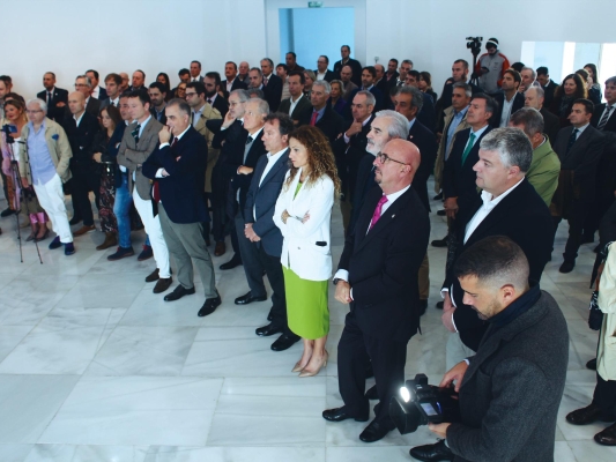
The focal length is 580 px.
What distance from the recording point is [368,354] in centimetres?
304

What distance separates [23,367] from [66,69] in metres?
7.88

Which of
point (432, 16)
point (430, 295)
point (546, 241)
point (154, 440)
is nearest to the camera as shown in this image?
point (546, 241)

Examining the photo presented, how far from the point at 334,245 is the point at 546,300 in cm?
436

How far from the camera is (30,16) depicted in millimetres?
9999

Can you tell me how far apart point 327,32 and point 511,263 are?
38.1 feet

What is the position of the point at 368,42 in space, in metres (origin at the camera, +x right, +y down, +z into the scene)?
(1.17, -3.66, 11.12)

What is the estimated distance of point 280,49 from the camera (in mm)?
11361

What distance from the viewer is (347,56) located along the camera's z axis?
10540 millimetres

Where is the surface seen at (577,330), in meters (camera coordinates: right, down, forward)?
(1.97, 0.73, 4.17)

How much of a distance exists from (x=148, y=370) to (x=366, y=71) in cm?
611

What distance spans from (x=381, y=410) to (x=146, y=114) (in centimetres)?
332

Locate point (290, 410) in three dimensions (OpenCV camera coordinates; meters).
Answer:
(-0.10, 1.07, 3.41)

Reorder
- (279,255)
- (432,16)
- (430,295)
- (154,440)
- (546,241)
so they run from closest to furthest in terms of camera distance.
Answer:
(546,241), (154,440), (279,255), (430,295), (432,16)

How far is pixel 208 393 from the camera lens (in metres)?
3.63

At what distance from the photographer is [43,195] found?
6012 millimetres

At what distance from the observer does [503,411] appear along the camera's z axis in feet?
5.50

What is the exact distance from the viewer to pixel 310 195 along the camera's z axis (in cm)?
337

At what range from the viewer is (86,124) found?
6072 millimetres

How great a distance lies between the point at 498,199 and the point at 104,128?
461 centimetres

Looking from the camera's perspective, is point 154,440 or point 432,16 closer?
point 154,440

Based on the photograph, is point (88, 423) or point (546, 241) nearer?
point (546, 241)

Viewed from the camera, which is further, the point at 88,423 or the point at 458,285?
the point at 88,423
